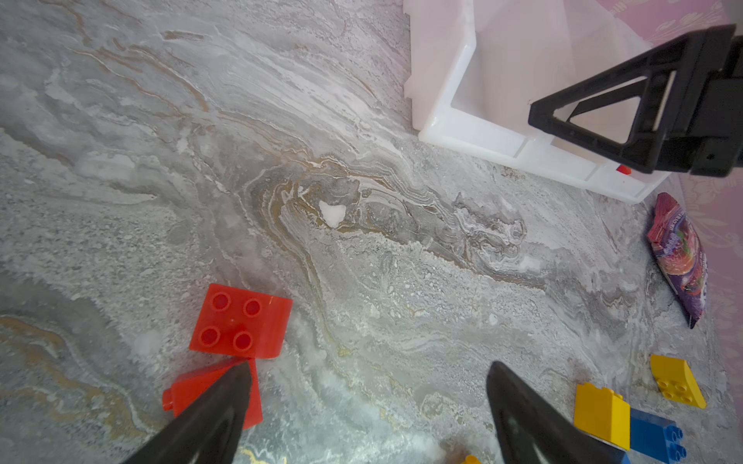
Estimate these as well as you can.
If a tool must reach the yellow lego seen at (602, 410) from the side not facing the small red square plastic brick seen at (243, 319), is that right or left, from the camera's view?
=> Right
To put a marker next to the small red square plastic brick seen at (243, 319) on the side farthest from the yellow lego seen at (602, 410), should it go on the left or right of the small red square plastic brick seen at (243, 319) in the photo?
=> Left
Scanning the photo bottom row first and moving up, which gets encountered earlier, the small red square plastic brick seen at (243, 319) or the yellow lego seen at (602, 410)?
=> The yellow lego
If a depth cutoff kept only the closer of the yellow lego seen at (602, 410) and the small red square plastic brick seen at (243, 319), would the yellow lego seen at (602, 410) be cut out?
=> Yes
